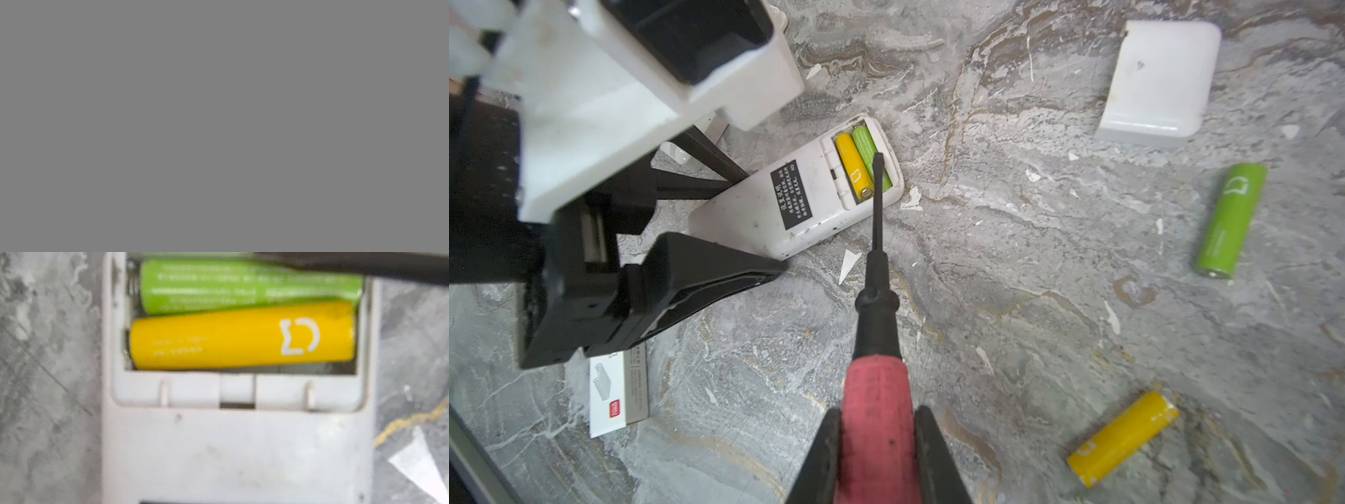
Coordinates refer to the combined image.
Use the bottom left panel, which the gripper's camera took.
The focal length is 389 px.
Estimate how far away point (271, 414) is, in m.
0.073
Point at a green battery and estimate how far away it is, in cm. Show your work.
Location: (249, 285)
Endpoints: (139, 286), (361, 276)
Size in the image = sqrt((361 - 139)^2 + (286 - 276)^2) = 222 px
True size ≈ 4.2 cm
Distance from the camera = focal length * true size / size in the image = 389 * 4.2 / 222 = 7.4 cm
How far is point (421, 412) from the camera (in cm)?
8.9
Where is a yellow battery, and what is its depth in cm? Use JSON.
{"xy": [243, 337], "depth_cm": 7.2}
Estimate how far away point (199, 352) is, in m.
0.073
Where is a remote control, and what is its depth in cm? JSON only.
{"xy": [234, 450], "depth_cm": 7.3}
